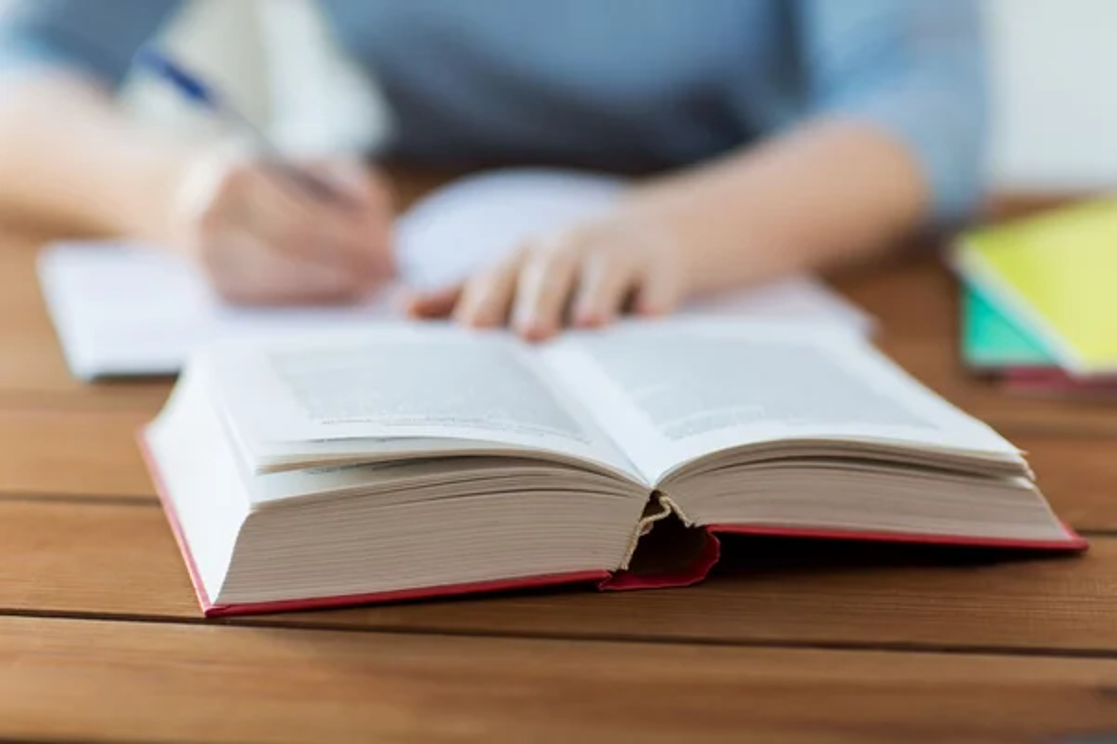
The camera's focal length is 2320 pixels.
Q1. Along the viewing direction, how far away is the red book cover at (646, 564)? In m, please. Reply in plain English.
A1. Measured from the camera, the red book cover at (646, 564) is 0.798 m away.

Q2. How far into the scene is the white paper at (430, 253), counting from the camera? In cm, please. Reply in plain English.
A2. The camera sees the white paper at (430, 253) at a depth of 111.5 cm.

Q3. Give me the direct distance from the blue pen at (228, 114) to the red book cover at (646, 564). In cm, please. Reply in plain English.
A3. The blue pen at (228, 114) and the red book cover at (646, 564) are 43.2 cm apart.

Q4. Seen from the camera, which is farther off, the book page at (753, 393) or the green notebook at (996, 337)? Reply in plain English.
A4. Of the book page at (753, 393) and the green notebook at (996, 337), the one with the larger depth is the green notebook.

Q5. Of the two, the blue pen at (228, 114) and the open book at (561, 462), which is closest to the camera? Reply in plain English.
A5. Of the blue pen at (228, 114) and the open book at (561, 462), the camera is closer to the open book.

